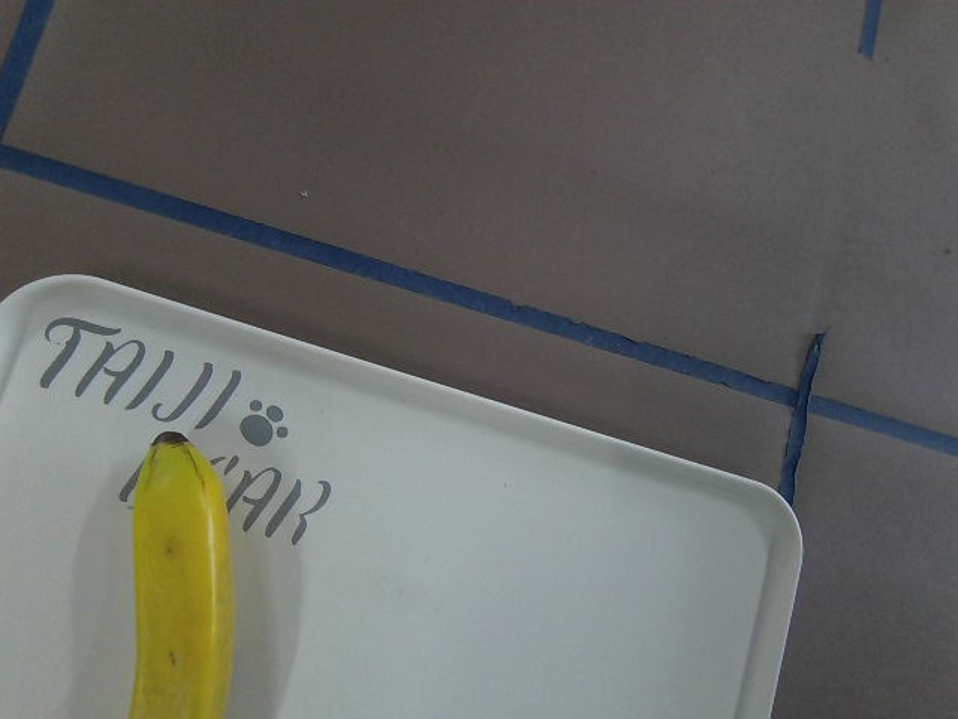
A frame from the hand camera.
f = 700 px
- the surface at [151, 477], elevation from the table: 3.1 centimetres
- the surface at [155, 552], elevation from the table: 3.7 centimetres
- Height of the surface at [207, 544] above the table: 3.6 centimetres
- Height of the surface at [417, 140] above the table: 0.0 centimetres
